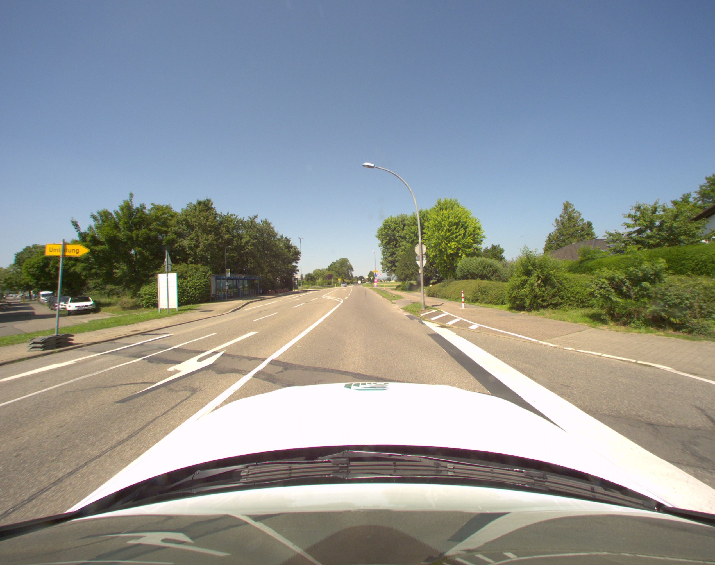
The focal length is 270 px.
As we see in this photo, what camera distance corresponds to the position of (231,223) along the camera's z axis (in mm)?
31956

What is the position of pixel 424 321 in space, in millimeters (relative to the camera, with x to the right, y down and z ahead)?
(2697, 1520, 10777)

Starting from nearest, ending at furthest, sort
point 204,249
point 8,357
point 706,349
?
point 706,349, point 8,357, point 204,249

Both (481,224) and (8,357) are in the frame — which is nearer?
(8,357)

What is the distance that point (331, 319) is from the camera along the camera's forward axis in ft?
37.2

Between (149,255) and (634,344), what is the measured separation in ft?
99.8

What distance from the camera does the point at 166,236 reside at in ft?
86.9

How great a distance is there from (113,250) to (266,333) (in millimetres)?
21701

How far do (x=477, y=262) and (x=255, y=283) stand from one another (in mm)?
32453

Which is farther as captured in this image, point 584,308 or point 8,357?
point 584,308

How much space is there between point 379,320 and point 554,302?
7.47 meters

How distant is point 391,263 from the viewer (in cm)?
5161

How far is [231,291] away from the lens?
3461 cm

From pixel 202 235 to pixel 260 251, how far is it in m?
12.3

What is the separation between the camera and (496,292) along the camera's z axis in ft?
52.2

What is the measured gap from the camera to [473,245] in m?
35.3

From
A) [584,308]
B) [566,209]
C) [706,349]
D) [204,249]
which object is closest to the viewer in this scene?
[706,349]

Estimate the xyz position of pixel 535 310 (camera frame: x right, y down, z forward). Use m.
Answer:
(7.61, 1.18, 11.49)

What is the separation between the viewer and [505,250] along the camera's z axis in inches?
1824

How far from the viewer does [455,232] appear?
1451 inches

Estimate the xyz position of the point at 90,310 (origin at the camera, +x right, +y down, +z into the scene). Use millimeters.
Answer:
(-24704, 2535, 25890)

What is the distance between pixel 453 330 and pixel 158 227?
28449 mm

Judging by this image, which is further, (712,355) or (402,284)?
(402,284)
